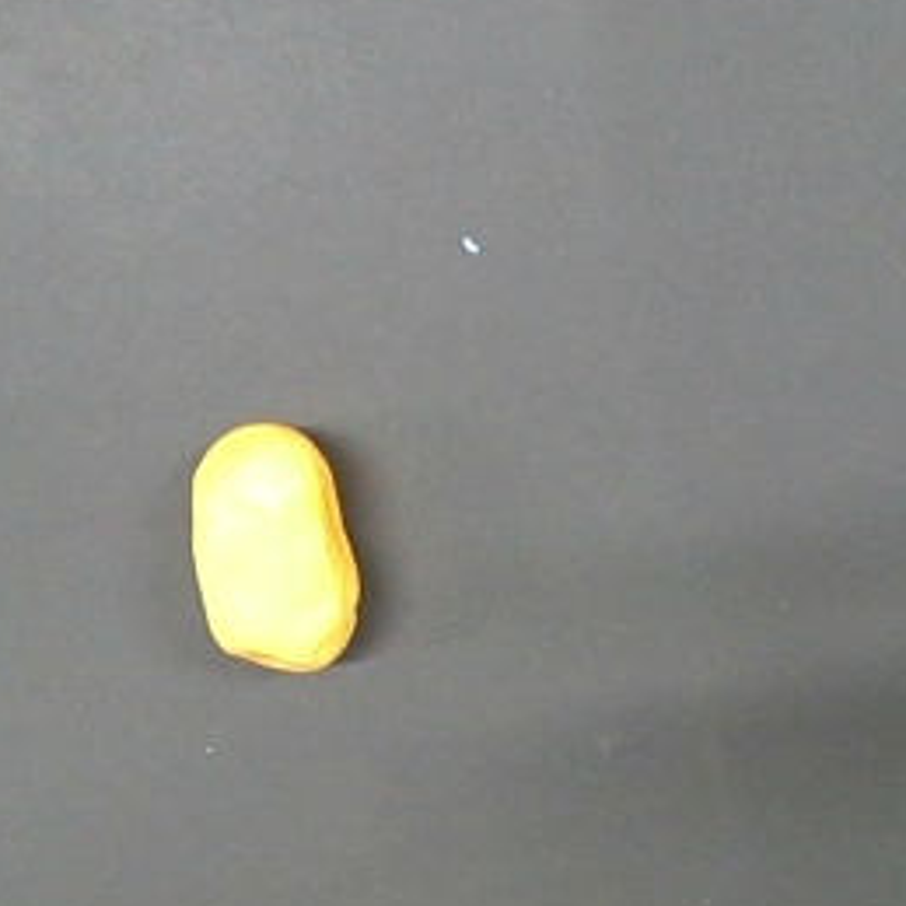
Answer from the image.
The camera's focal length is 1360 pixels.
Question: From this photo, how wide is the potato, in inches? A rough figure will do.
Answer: 2 inches.

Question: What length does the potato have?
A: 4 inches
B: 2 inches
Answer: A: 4 inches

